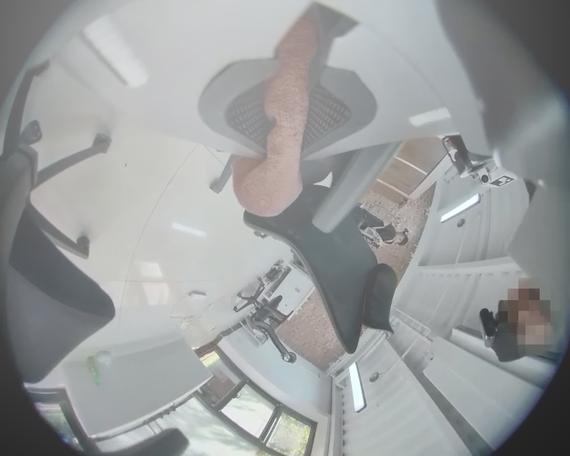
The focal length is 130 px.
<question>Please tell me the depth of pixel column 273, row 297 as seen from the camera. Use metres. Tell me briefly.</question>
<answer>Pixel column 273, row 297 appears at a camera distance of 2.97m.</answer>
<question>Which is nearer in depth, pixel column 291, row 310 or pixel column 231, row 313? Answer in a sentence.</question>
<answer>Looking at pixel column 291, row 310 and pixel column 231, row 313, what sits nearer the lens is pixel column 231, row 313.</answer>
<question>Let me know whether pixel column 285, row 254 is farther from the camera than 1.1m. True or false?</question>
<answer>true</answer>
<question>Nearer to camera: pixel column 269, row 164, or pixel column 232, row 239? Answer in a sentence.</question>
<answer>Comparing how far pixel column 269, row 164 and pixel column 232, row 239 are from the camera, the nearer is pixel column 269, row 164.</answer>
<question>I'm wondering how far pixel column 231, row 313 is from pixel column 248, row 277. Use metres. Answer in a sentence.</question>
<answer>Going straight from pixel column 248, row 277 to pixel column 231, row 313 covers 0.89m.</answer>
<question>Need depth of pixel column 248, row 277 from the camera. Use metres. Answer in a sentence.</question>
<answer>Seen from the camera, pixel column 248, row 277 lies at a depth of 1.71m.</answer>
